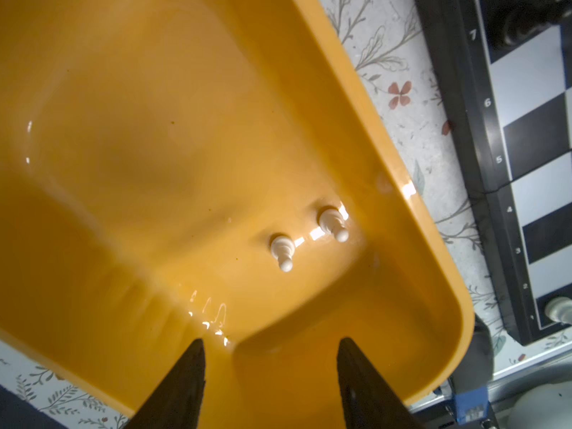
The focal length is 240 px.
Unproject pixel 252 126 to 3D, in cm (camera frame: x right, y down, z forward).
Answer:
(-1.9, -4.5, 13.1)

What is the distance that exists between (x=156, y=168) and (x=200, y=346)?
9.6 cm

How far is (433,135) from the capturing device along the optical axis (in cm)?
14.9

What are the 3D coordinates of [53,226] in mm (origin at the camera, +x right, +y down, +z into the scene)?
(-132, 6, 128)

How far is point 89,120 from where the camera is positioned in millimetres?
122

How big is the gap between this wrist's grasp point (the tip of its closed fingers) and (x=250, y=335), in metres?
0.10

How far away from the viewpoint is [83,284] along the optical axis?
0.13m

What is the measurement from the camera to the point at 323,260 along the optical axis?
167 millimetres

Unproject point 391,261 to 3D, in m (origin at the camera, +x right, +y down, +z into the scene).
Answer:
(0.068, 0.028, 0.162)

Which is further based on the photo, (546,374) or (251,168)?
(546,374)

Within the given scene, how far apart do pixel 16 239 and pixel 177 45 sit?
120 mm

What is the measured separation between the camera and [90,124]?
4.83 inches

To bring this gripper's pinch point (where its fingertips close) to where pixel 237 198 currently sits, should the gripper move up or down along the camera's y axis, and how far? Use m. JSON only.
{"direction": "up", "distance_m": 0.060}

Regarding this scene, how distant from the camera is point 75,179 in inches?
5.19

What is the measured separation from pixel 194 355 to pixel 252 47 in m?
0.13

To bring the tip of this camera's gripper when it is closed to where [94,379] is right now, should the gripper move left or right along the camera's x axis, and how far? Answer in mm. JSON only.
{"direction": "left", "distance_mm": 87}

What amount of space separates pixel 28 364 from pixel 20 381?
0.02 meters

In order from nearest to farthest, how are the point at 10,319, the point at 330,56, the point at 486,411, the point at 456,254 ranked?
the point at 330,56, the point at 10,319, the point at 456,254, the point at 486,411

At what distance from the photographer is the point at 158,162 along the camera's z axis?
133mm

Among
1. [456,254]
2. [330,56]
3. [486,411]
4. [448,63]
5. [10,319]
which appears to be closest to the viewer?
[330,56]

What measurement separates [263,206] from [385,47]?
4.07 inches

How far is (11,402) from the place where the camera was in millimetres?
200

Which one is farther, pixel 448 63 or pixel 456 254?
pixel 456 254

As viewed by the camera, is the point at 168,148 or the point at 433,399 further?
the point at 433,399

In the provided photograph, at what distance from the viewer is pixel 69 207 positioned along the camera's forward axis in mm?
135

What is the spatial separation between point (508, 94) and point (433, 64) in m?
0.04

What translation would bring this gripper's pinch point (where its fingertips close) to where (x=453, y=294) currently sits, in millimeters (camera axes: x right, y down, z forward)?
(78, -19, 14)
